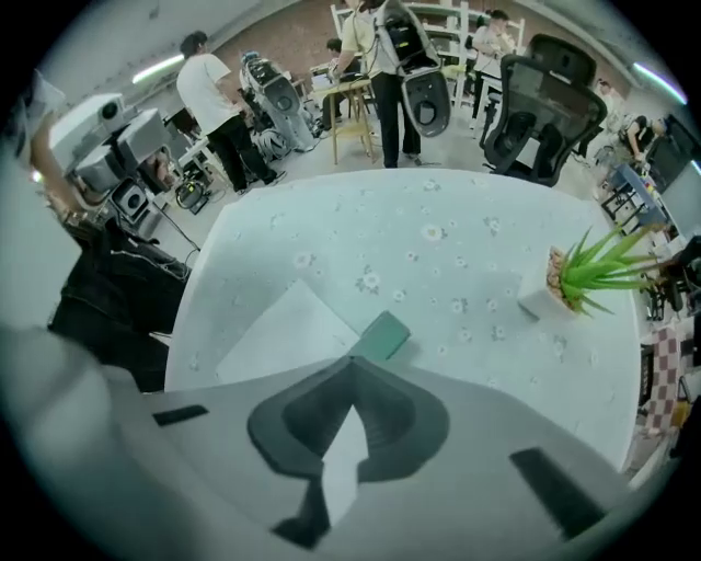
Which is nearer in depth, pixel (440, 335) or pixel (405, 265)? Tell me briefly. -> That would be pixel (440, 335).
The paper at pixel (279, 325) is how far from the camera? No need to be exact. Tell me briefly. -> The depth is 6 in.
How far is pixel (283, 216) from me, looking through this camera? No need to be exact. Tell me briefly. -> Pixel (283, 216) sits about 9 in away.
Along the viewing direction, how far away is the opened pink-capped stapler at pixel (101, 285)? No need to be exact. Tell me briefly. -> I don't see the opened pink-capped stapler anywhere in the frame.
